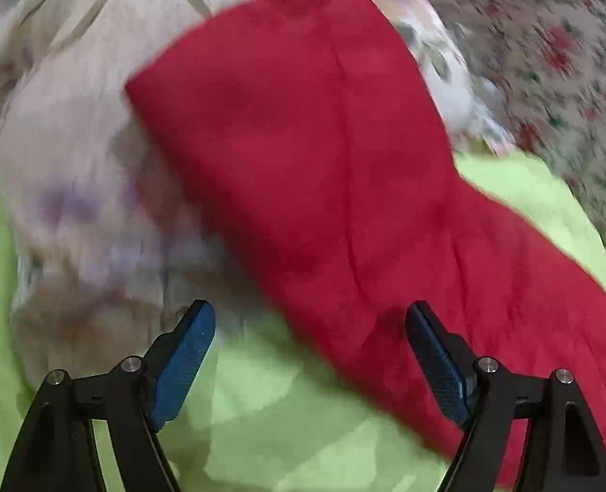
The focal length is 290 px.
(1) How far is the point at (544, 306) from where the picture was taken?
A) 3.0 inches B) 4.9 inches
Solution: B) 4.9 inches
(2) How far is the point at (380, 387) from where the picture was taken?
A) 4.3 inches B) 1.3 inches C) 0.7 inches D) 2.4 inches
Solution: A) 4.3 inches
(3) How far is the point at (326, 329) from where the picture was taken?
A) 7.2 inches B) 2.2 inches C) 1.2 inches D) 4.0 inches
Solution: D) 4.0 inches
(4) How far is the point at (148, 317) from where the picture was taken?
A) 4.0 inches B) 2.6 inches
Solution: A) 4.0 inches
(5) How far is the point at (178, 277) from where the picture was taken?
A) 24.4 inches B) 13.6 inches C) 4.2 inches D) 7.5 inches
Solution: C) 4.2 inches
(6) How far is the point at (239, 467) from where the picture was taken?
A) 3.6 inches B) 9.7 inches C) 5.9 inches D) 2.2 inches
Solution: A) 3.6 inches
